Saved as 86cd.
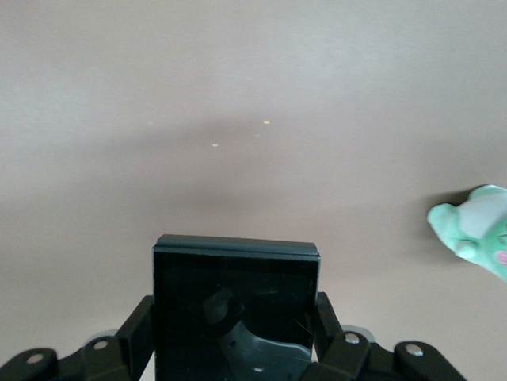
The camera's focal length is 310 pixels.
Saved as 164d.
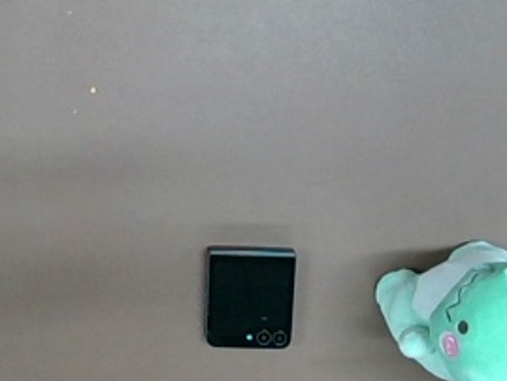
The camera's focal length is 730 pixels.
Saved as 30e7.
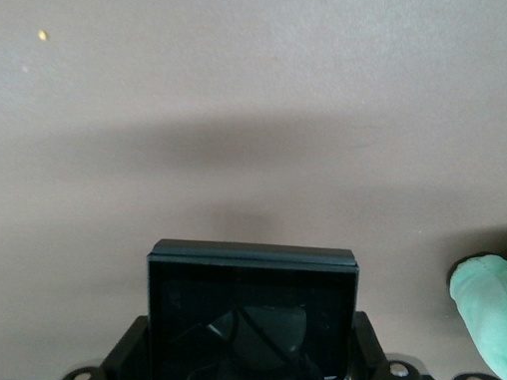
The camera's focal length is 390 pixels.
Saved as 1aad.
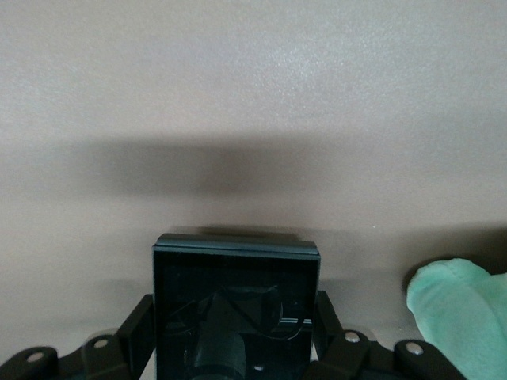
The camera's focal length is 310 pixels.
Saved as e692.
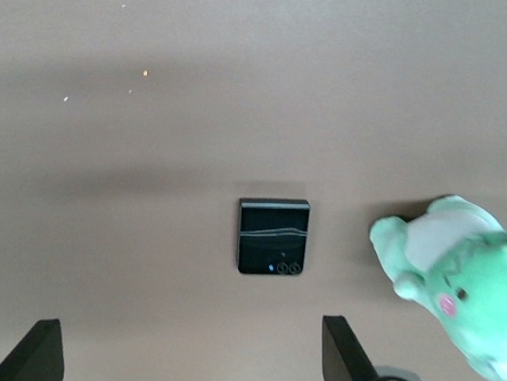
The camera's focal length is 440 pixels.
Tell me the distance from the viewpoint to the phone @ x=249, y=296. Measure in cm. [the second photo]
59.8 cm
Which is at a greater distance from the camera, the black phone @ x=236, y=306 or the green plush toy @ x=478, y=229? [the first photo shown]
the green plush toy
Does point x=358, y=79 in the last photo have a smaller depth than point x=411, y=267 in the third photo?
nope
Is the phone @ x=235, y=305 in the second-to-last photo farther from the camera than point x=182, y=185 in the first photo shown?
nope
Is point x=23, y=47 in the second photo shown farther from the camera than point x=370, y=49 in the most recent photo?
yep
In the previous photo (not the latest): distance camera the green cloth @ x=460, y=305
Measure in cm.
12.4 cm
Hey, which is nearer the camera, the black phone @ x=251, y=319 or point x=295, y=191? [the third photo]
the black phone @ x=251, y=319
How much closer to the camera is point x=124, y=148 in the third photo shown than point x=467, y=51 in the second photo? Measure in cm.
35.6 cm
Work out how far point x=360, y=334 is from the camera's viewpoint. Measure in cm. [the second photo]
62.4 cm
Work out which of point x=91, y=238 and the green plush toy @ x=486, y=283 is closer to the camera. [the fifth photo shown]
the green plush toy @ x=486, y=283
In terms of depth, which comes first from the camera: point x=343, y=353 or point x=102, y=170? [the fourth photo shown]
point x=343, y=353
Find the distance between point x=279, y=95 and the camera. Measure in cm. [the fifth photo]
42.2 cm
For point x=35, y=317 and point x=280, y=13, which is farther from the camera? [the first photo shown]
point x=35, y=317
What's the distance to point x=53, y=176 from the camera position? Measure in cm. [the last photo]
43.3 cm
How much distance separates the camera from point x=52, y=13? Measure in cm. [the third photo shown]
21.9 cm
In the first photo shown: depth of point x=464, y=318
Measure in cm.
52.0 cm
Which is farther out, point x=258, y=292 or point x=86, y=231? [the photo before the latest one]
point x=86, y=231
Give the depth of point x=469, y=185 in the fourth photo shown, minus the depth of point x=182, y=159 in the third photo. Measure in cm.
-9.0 cm
